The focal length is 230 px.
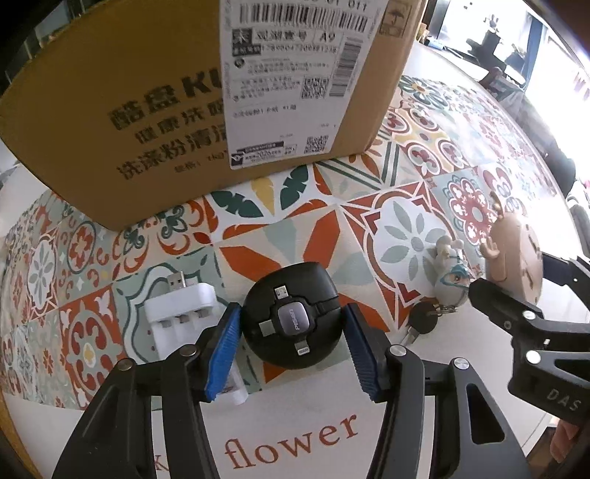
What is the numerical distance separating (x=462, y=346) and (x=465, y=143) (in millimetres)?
237

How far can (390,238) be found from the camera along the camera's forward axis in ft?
0.498

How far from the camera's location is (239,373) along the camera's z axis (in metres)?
0.119

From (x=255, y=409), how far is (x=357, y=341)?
0.080 metres

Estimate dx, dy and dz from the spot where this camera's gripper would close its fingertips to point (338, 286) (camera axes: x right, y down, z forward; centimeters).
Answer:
(2.9, -1.2, 1.0)

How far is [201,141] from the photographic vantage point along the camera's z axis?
108mm

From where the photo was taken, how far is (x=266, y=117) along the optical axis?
110 millimetres

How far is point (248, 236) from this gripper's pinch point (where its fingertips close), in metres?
0.056

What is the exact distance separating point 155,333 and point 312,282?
0.339ft

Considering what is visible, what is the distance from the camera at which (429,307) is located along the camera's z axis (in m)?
0.128

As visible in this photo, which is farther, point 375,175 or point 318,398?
point 375,175

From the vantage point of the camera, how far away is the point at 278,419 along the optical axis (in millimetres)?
111

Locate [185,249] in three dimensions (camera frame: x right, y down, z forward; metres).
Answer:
(-0.075, -0.001, 0.146)

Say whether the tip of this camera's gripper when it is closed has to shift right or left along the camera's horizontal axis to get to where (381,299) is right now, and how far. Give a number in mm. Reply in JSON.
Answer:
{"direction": "right", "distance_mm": 58}

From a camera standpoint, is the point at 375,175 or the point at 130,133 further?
the point at 375,175

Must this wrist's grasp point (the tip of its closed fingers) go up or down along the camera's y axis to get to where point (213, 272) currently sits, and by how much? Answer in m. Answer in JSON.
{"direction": "up", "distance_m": 0.021}

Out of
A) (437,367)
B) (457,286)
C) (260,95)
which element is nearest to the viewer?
(437,367)

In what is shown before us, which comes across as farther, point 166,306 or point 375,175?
point 375,175

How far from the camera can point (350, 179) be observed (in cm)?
16.8

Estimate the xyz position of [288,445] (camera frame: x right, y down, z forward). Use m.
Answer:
(-0.003, 0.124, 0.105)

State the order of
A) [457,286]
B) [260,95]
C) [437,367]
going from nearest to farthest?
[437,367] < [260,95] < [457,286]

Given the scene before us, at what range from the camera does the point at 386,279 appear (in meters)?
0.142

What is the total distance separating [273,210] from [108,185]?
4.52 inches

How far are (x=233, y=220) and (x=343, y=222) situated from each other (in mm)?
77

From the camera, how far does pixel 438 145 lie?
7.53 inches

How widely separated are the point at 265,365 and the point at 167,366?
0.239ft

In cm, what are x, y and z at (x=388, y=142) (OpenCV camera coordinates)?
(9.2, -10.4, 18.6)
